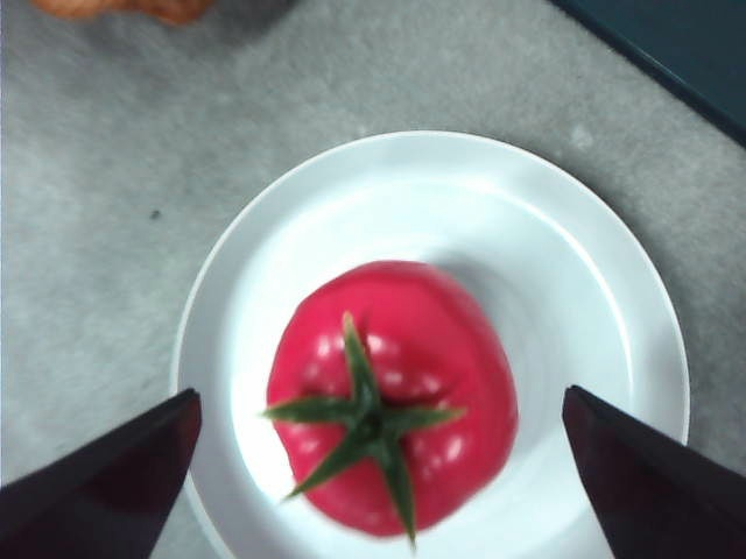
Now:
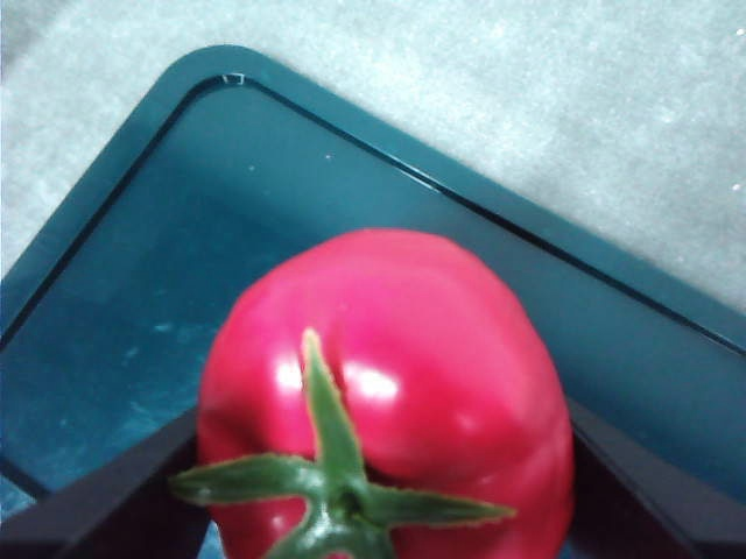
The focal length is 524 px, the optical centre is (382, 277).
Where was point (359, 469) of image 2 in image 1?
moved
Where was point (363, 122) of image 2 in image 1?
out of view
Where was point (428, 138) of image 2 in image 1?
out of view
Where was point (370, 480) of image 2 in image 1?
moved
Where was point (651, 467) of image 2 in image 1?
on the gripper
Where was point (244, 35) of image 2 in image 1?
out of view
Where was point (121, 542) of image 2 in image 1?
on the gripper
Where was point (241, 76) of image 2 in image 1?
out of view
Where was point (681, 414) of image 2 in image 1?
out of view
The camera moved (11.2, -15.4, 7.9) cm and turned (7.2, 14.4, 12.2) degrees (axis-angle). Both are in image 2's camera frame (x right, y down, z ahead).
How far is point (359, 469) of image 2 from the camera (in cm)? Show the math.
Match in image 1: it moved, so can't triangulate
Depth by eye ~ 8.0 cm
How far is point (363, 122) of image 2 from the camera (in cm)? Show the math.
Match in image 1: out of view, so can't triangulate
Depth by eye ~ 17.5 cm
